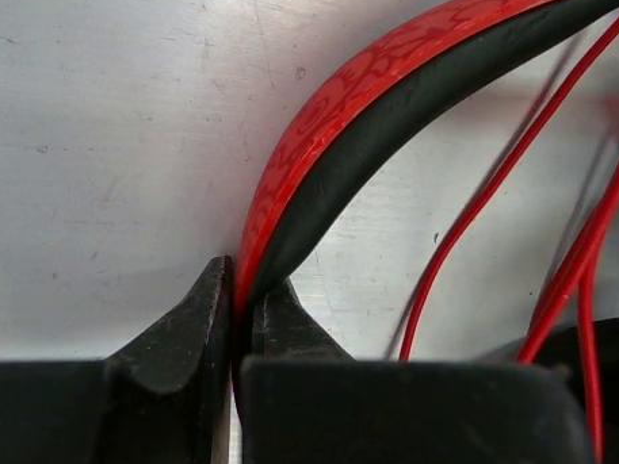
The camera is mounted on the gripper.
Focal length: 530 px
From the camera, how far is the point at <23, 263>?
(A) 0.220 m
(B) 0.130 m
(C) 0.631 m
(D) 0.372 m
(B)

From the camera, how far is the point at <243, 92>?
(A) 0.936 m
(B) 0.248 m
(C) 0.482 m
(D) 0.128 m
(D)

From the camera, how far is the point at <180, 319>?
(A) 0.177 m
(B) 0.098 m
(B)

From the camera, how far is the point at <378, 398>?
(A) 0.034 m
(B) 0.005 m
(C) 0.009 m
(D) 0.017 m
(A)

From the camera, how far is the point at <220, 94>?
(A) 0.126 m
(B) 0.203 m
(A)

